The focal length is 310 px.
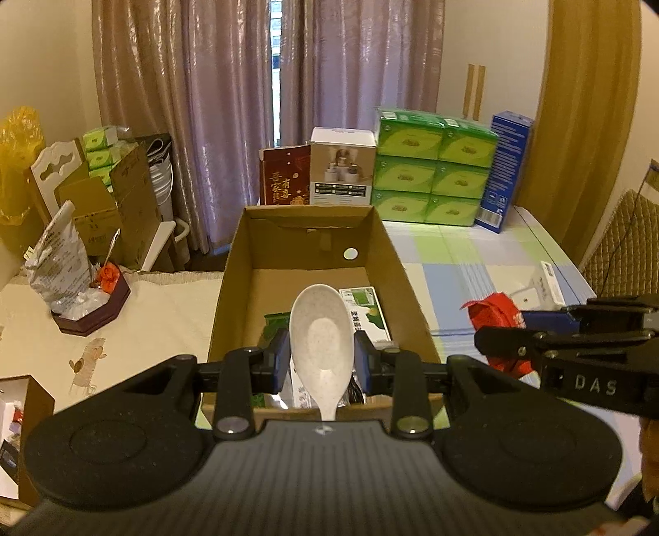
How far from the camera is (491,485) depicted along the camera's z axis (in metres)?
0.038

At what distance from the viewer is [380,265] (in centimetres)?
46.0

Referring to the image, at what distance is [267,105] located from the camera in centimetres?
136.4

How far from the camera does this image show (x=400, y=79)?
4.196ft

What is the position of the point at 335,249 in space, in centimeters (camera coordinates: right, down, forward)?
(1.9, -2.1, 53.1)

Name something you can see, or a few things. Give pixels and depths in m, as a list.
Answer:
- cardboard box [395,264]: 0.389 m

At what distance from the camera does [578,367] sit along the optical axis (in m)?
0.087

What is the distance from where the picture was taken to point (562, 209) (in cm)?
81.7

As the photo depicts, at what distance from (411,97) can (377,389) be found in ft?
5.290

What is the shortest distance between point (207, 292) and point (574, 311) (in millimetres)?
895

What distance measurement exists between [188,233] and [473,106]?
4.982ft

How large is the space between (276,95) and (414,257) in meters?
1.175

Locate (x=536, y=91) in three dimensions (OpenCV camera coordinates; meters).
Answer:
(0.600, -0.481, 0.610)

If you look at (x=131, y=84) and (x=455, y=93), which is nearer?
(x=455, y=93)

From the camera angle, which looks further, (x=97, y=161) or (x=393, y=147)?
(x=97, y=161)

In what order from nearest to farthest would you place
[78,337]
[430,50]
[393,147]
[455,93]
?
[393,147], [78,337], [455,93], [430,50]

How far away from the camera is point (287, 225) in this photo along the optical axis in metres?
0.493

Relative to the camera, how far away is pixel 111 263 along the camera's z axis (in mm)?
874
